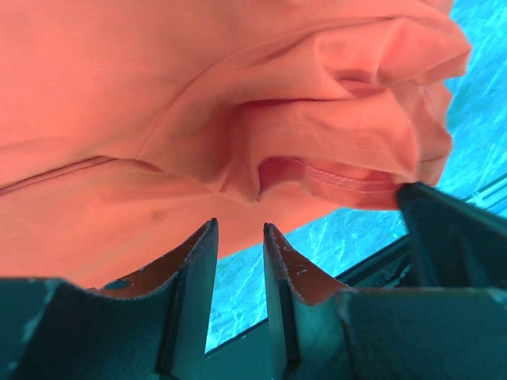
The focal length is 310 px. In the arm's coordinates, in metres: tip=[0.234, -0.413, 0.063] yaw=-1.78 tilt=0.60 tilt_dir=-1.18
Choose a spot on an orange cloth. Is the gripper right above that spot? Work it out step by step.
Orange cloth: at (155, 116)
Where the gripper would land: (212, 195)
Error right in the image ~ -0.023 m
Error up in the image ~ 0.046 m
Image right, in the arm's axes = (cos(yaw), sin(yaw)) = (cos(-1.78), sin(-1.78)) = (-0.208, -0.978)
Image up, in the arm's axes = (-sin(yaw), cos(yaw)) = (0.978, -0.208)
Move = error right * image right + error up * image up = -0.023 * (-0.208, -0.978) + 0.046 * (0.978, -0.208) = (0.050, 0.013) m
Target = tip + move = (0.234, -0.413) + (0.050, 0.013) = (0.284, -0.400) m
Length of the move = sqrt(0.050**2 + 0.013**2) = 0.052 m
Lined up (within 0.02 m)? 0.052 >= 0.02, so no
